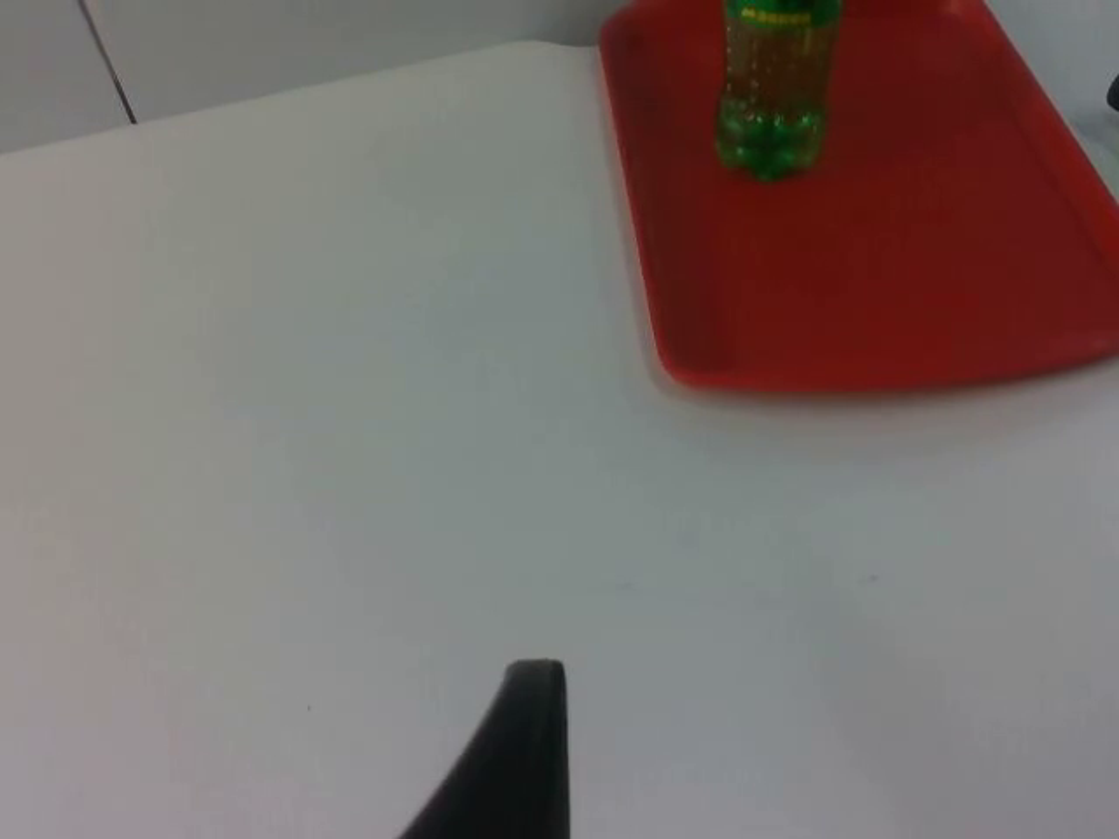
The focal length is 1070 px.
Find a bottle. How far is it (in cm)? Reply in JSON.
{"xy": [771, 126], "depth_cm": 60.2}
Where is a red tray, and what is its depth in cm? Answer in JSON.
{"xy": [941, 252], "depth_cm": 57.6}
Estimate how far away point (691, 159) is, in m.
0.64
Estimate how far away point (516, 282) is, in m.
0.59
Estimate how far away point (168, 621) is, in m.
0.46
